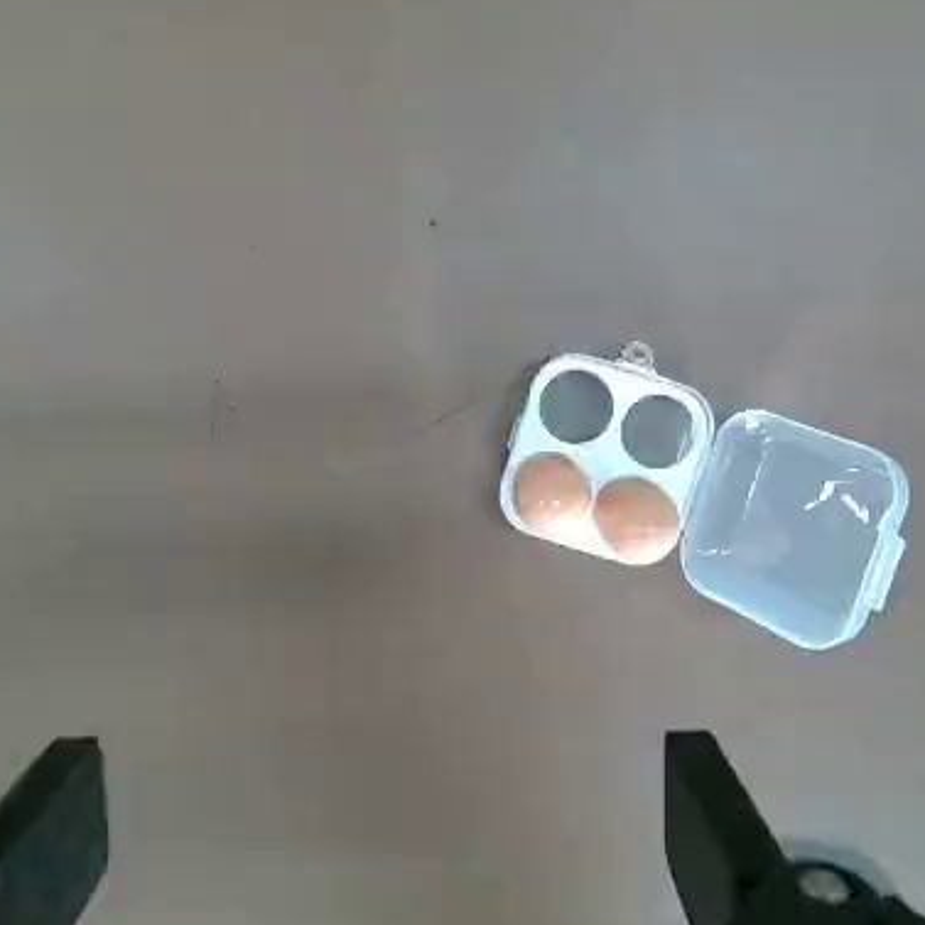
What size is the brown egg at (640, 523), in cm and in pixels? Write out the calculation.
Physical span ≈ 4.5 cm
Opposite edges: (612, 484), (664, 556)
Span in the image = √((664 − 612)² + (556 − 484)²) = 89 px
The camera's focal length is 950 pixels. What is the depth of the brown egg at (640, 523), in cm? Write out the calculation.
Distance = focal length × physical span / span in the image = 950 × 4.5 / 89 = 48.0 cm
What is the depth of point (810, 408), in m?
0.538
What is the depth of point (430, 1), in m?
0.525
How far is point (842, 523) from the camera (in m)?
0.456
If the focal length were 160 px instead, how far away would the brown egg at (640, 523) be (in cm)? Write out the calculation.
Distance = focal length × physical span / span in the image = 160 × 4.5 / 89 = 8.1 cm
